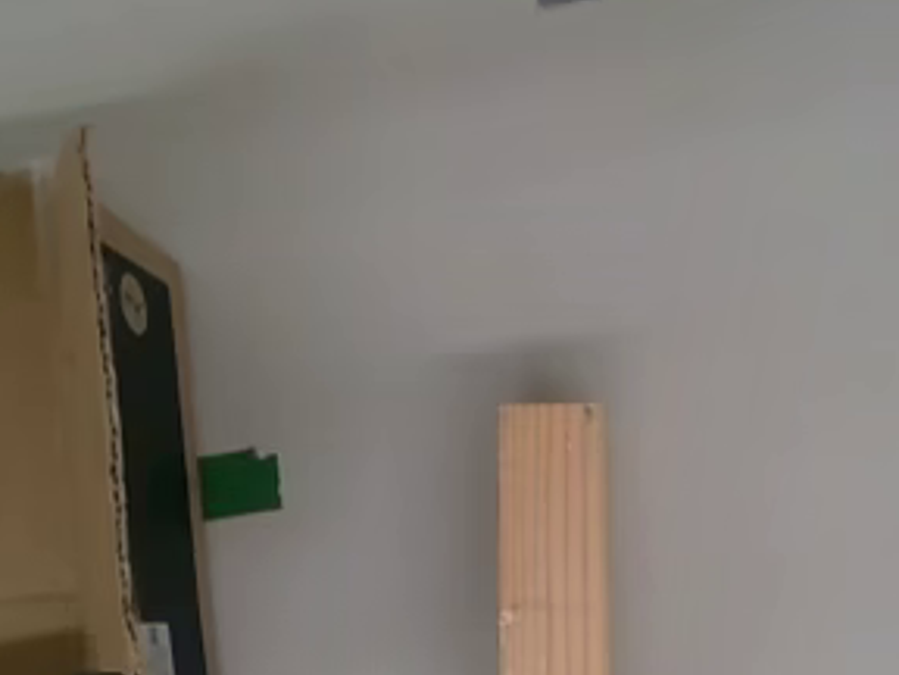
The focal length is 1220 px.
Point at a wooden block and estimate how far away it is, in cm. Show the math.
Location: (554, 442)
Opposite edges: (501, 593), (607, 593)
Apparent size = 607 - 501 = 106 px
Physical size ~ 3.5 cm
Distance from the camera = focal length * physical size / apparent size = 1220 * 3.5 / 106 = 40.3 cm
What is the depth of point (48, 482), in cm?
48.6
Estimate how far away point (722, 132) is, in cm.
46.3
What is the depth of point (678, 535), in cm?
45.4
